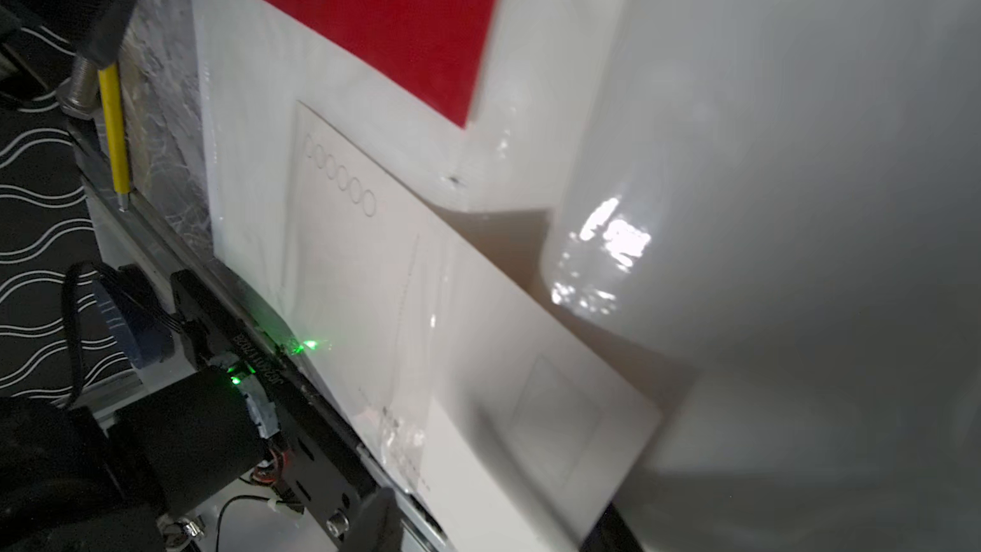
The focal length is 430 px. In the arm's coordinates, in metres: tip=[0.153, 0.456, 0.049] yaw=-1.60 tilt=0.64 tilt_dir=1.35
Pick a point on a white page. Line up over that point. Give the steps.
White page: pixel (824, 227)
Spot straight below the gripper: (546, 449)
Error right in the image: about 0.045 m
Error up in the image: about 0.065 m
Image right, in the arm's axes = (cos(yaw), sin(yaw)) = (cos(-1.60), sin(-1.60)) = (-0.029, -1.000)
Image up, in the arm's axes = (-sin(yaw), cos(yaw)) = (1.000, -0.029)
Move = error right * image right + error up * image up = 0.045 * (-0.029, -1.000) + 0.065 * (1.000, -0.029) = (0.064, -0.047) m
Goal = tip + move = (0.153, 0.456) + (0.064, -0.047) = (0.217, 0.409) m
Distance to move = sqrt(0.064^2 + (-0.047)^2) = 0.079 m
Lined up to begin with (within 0.02 m)? 0.079 >= 0.02, so no
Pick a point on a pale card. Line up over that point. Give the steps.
Pale card: pixel (361, 268)
Spot straight below the gripper: (546, 449)
Error right in the image: about -0.070 m
Error up in the image: about 0.033 m
Image right, in the arm's axes = (cos(yaw), sin(yaw)) = (cos(-1.60), sin(-1.60)) = (-0.029, -1.000)
Image up, in the arm's axes = (-sin(yaw), cos(yaw)) = (1.000, -0.029)
Move = error right * image right + error up * image up = -0.070 * (-0.029, -1.000) + 0.033 * (1.000, -0.029) = (0.035, 0.069) m
Goal = tip + move = (0.153, 0.456) + (0.035, 0.069) = (0.188, 0.525) m
Distance to move = sqrt(0.035^2 + 0.069^2) = 0.077 m
Lined up to begin with (within 0.02 m)? 0.077 >= 0.02, so no
